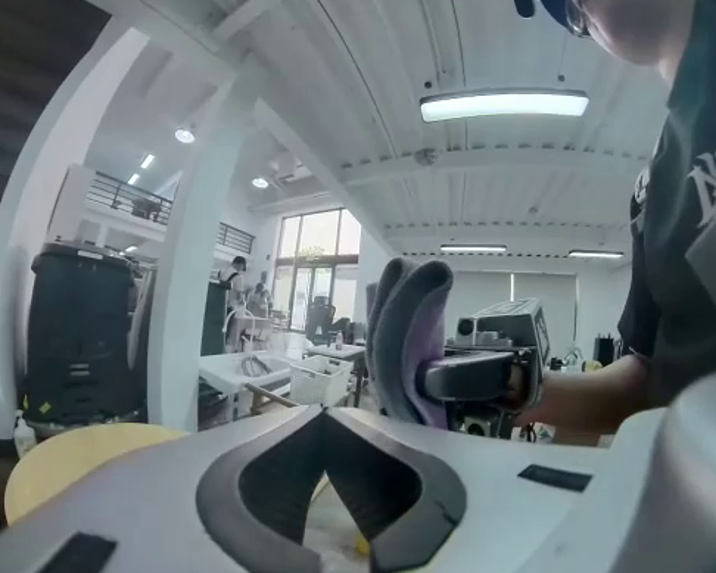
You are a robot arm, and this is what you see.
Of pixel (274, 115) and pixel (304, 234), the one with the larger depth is pixel (304, 234).
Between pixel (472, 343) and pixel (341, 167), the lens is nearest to pixel (472, 343).
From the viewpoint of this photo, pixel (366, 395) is 2.83m away.
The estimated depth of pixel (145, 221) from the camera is 3.96m.
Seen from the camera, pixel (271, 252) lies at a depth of 6.01m.
